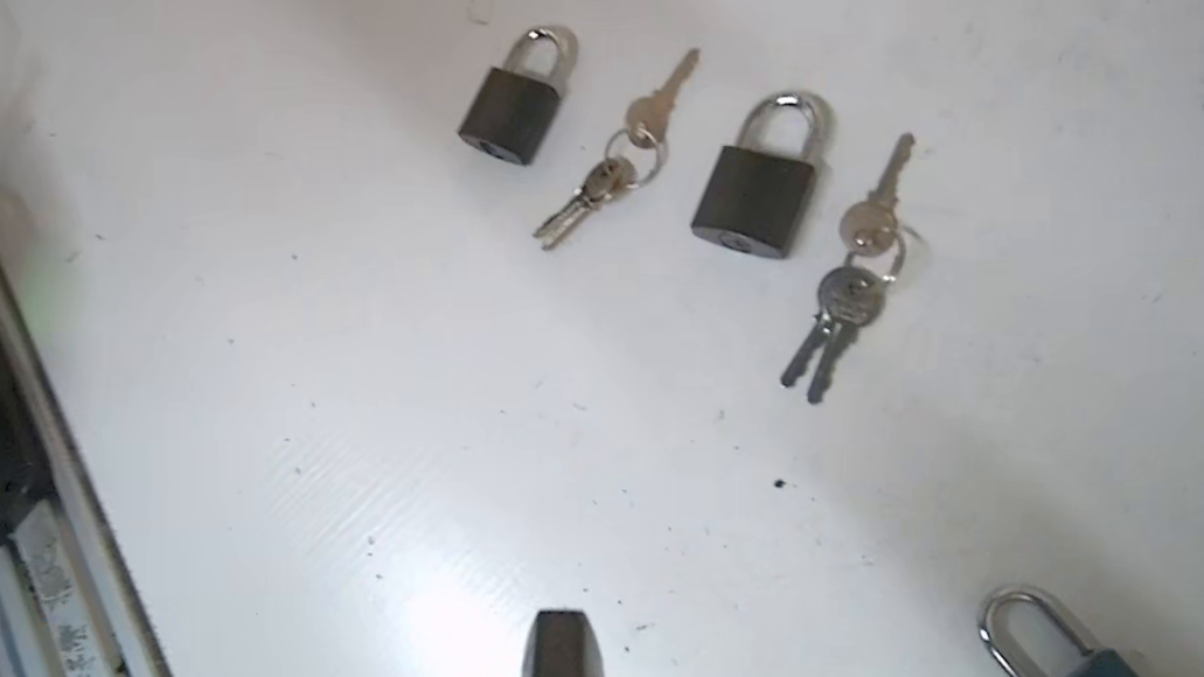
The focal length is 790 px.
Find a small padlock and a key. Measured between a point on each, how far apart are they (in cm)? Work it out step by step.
Small padlock: at (515, 106), depth ≈ 29.7 cm
Key: at (872, 218), depth ≈ 24.2 cm
Offset in the image plane ≈ 12.4 cm
Depth offset = 29.7 − 24.2 = 5.5 cm
Distance = √(offset in the image plane² + depth offset²) = √(12.4² + 5.5²) = 13.6 cm
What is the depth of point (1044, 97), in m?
0.23
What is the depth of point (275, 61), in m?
0.37
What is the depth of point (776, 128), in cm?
26.5
